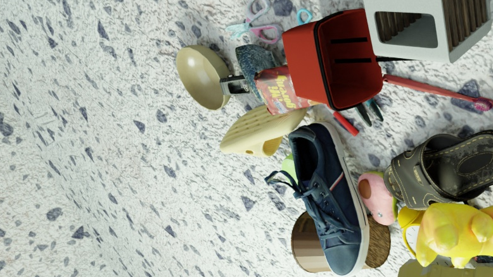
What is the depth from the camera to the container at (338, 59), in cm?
89.2
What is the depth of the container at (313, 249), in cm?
116.9
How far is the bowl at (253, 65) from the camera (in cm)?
109.1
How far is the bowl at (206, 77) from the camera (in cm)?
124.9
